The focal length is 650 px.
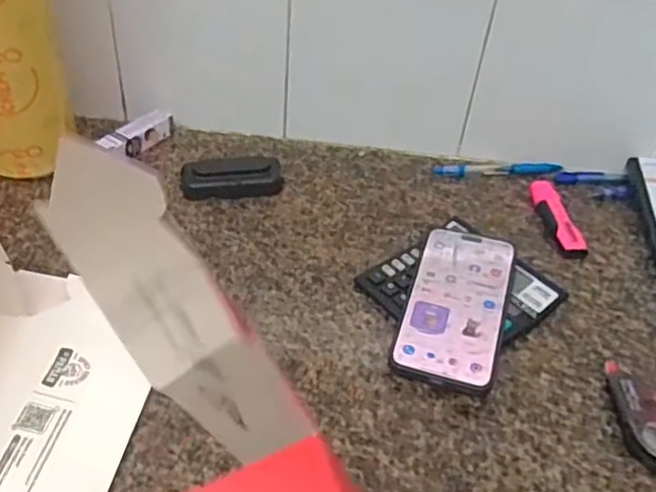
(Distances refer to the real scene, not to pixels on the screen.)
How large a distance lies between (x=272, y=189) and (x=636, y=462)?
1.319ft

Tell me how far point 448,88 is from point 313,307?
0.303 meters

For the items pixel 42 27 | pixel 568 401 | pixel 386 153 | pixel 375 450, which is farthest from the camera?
pixel 386 153

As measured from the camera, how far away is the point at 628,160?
75.1cm

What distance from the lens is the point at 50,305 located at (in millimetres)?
536

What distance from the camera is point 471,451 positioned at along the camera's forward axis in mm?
487

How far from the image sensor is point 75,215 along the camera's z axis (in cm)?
28.8

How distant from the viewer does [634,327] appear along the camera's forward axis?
59.3 centimetres

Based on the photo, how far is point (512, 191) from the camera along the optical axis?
729mm

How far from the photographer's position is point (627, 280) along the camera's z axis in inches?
25.04

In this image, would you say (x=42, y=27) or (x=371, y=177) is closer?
(x=42, y=27)

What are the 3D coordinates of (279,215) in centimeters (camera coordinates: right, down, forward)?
(-5.1, -3.1, 67.0)

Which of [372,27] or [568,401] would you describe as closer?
[568,401]

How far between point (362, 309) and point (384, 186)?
186 mm

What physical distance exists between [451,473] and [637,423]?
0.468 feet

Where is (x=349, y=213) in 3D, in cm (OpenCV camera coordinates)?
(2.1, -3.3, 68.1)

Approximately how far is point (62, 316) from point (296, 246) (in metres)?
0.228

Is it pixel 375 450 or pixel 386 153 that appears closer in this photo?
pixel 375 450

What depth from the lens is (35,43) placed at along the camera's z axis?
60.8 centimetres

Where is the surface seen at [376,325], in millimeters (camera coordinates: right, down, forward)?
(40, 68, 570)

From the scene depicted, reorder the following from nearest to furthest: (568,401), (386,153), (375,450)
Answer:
(375,450) < (568,401) < (386,153)

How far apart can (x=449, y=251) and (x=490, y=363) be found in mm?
122

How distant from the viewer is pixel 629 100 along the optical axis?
729mm
